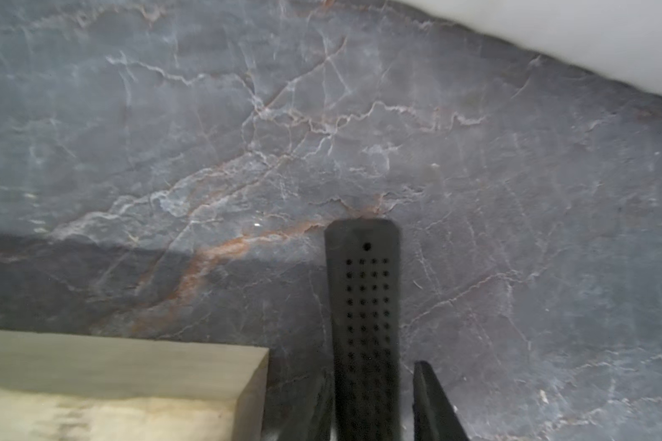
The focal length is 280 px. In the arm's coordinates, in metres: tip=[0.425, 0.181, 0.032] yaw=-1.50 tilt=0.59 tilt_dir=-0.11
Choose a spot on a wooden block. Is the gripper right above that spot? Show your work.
Wooden block: at (95, 414)
Spot straight below the gripper: (377, 385)
Gap right in the picture ≈ -0.071 m
Gap up in the picture ≈ 0.008 m (as if seen from straight overhead; perspective puts the point's pixel below the landing spot)
Picture right, in the arm's axes = (cos(yaw), sin(yaw)) = (cos(-1.50), sin(-1.50)) = (0.071, -0.997)
Picture up, in the arm's axes = (-sin(yaw), cos(yaw)) = (0.997, 0.071)
Move = gap right · picture right + gap up · picture up = -0.071 · (0.071, -0.997) + 0.008 · (0.997, 0.071) = (0.003, 0.071) m
Goal = tip + move = (0.425, 0.181) + (0.003, 0.071) = (0.428, 0.252) m
Distance to move = √(0.003² + 0.071²) = 0.071 m
Lined up (within 0.02 m)? 0.071 ≥ 0.02, so no
